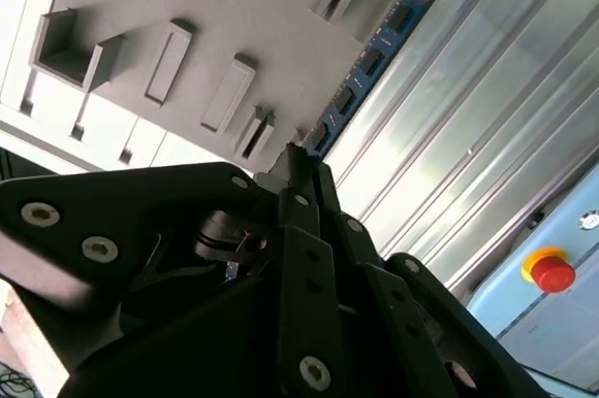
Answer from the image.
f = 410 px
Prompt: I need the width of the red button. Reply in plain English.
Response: Somewhere near 2.9 cm.

